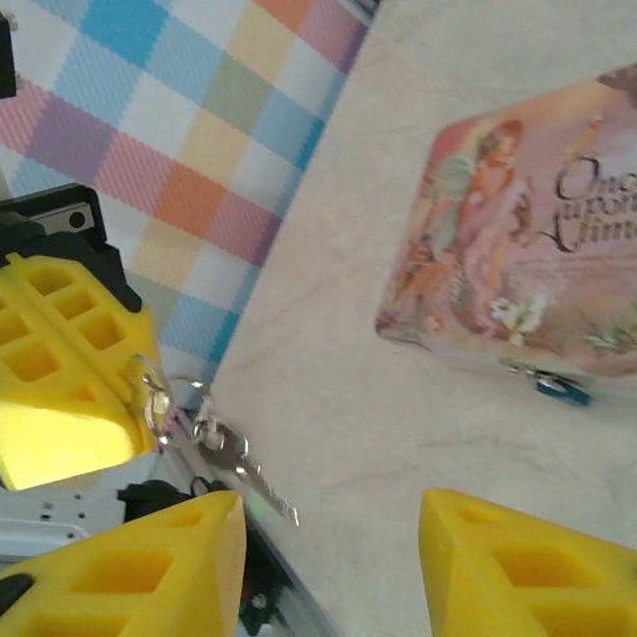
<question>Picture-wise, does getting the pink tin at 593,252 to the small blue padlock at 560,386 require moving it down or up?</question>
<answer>down</answer>
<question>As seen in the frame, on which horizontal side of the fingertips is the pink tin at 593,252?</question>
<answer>right</answer>
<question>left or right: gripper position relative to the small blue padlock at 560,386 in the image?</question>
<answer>left</answer>
